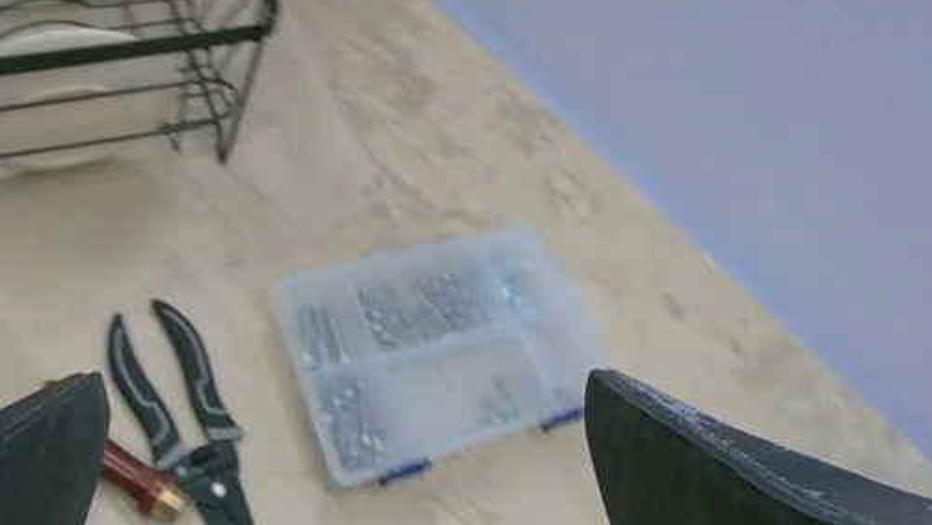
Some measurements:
After a quarter turn to the left, which edge would the pliers seen at x=201, y=466 be closer to, the bottom or top?
bottom
Turning the photo upside down by spinning it 180 degrees, on which side would the white plate seen at x=119, y=114 appear, right or left?
right
